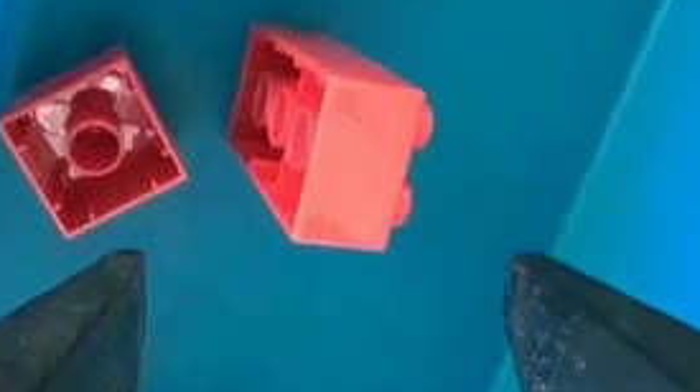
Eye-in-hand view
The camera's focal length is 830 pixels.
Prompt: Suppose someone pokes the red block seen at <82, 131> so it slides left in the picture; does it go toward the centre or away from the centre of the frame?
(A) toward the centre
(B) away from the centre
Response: (B)

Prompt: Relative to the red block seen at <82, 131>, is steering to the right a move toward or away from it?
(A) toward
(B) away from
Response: (B)

